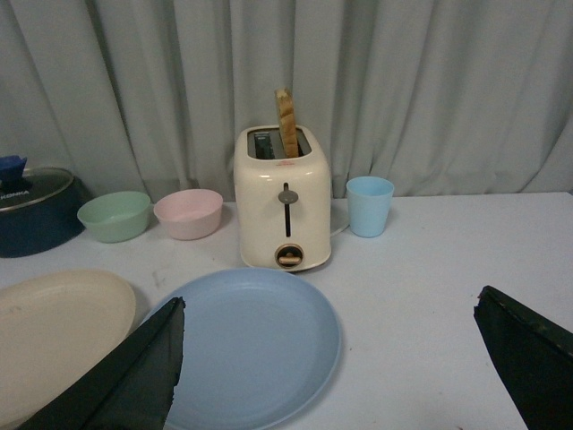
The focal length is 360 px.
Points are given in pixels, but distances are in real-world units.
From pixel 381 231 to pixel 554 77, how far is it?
15.02 inches

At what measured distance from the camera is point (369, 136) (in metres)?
0.625

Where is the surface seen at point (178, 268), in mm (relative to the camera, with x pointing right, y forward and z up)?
(-163, 537, -74)

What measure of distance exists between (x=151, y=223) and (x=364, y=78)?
448 mm

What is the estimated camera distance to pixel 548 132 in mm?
637

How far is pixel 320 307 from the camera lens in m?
0.435

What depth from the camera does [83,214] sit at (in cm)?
59.9

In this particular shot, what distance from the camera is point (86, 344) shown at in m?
0.406

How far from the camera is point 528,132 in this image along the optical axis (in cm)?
63.6

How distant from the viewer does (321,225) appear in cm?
48.3

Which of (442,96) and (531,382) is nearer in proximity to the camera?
(531,382)

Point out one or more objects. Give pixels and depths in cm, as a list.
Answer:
- blue plate (250,345): 40.3 cm

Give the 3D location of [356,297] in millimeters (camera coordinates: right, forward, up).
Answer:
(93, 473, -104)

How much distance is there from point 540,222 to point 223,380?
0.592 m

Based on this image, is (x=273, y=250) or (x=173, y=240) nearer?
(x=273, y=250)

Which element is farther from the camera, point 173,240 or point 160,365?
point 173,240

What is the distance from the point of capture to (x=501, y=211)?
65.6cm

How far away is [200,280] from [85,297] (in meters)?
0.156
